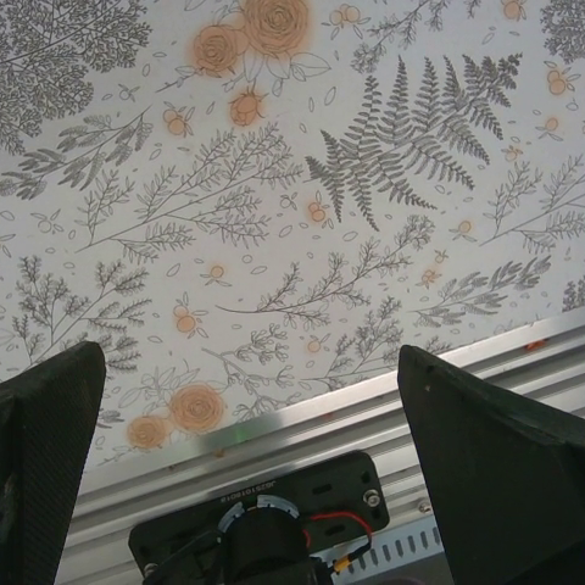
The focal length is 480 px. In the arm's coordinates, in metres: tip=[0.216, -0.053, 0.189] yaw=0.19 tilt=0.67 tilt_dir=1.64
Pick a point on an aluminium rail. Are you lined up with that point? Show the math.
Aluminium rail: at (372, 408)
Going straight down, the gripper lands at: (227, 266)
Gap right in the picture ≈ 0.111 m
Gap up in the picture ≈ -0.115 m
Picture right, in the arm's axes = (cos(yaw), sin(yaw)) = (cos(0.19), sin(0.19)) = (0.982, 0.189)
Picture up, in the arm's axes = (-sin(yaw), cos(yaw)) = (-0.189, 0.982)
Move = gap right × picture right + gap up × picture up = 0.111 × (0.982, 0.189) + (-0.115) × (-0.189, 0.982) = (0.131, -0.092) m
Goal = tip + move = (0.216, -0.053) + (0.131, -0.092) = (0.347, -0.145) m
Length of the move = √(0.131² + (-0.092)²) = 0.160 m
Lined up (within 0.02 m)? 0.160 ≥ 0.02, so no
